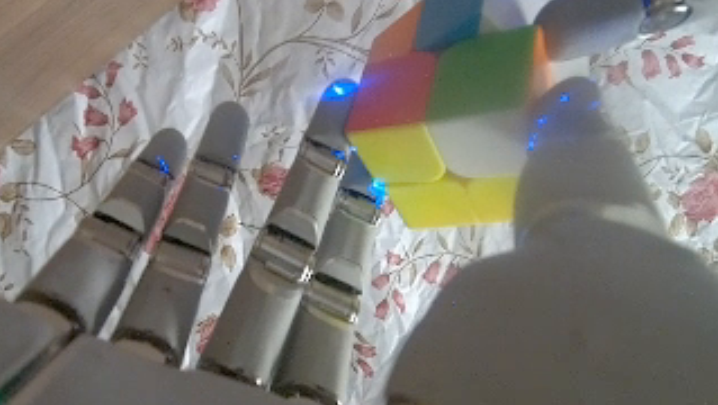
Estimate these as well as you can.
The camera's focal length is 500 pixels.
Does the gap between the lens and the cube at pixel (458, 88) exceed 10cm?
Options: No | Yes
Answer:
Yes
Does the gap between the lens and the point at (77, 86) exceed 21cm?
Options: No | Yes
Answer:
Yes
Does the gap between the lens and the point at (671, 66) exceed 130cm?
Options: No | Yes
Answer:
No
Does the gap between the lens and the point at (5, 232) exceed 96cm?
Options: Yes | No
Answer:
No
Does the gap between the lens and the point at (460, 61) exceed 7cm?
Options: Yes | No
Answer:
Yes
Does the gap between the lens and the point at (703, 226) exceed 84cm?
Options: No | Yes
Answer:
No
